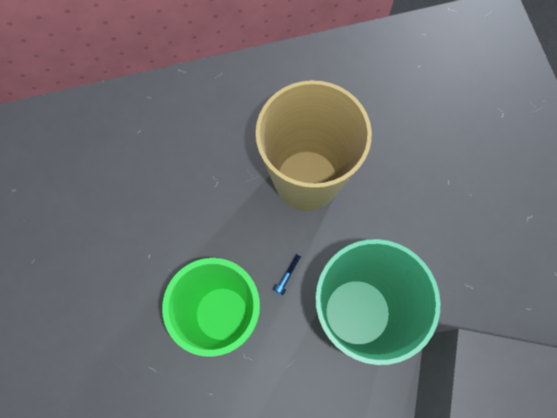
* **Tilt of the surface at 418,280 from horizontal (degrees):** 83
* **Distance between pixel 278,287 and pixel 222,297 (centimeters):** 5.2
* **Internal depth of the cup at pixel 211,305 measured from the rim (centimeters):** 7.6
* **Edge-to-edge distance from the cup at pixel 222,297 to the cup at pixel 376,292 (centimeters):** 4.5
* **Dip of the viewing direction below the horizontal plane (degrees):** 74
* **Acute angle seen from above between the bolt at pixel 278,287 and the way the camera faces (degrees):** 31
